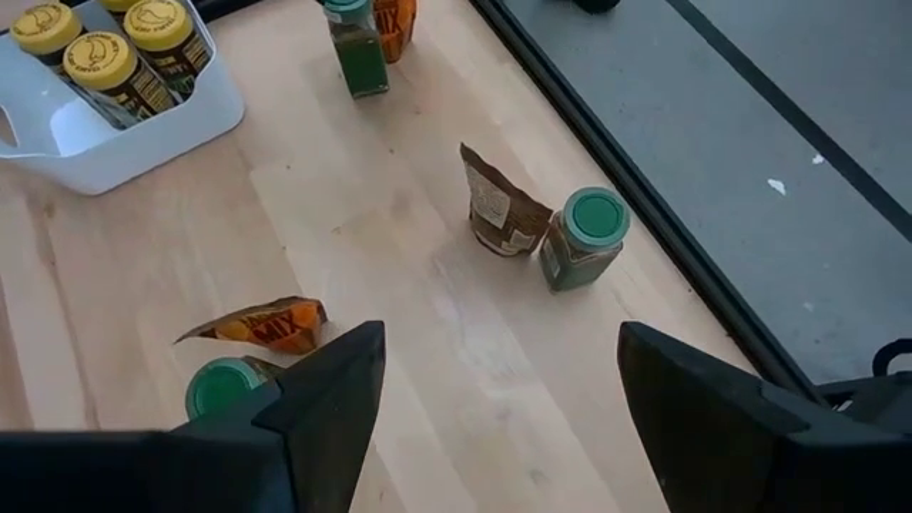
After a quarter turn clockwise, is the yellow-lidded spice jar at x=163, y=34 above or below the green-lidded jar at x=587, y=230?
Answer:
Above.
With y pointing up, when moving the mouse from the brown packet at x=508, y=215 to the yellow-lidded spice jar at x=163, y=34, is the vertical offset negative or positive?
Answer:
Positive.
Starting your eye at the yellow-lidded spice jar at x=163, y=34 in the image and moving it to the brown packet at x=508, y=215, does your gaze move left or right?
Answer:
Right.
To approach the green-lidded jar at x=587, y=230 from its side facing away from the gripper, should you come in from the left or right, in the camera's view?
Answer:
Right.
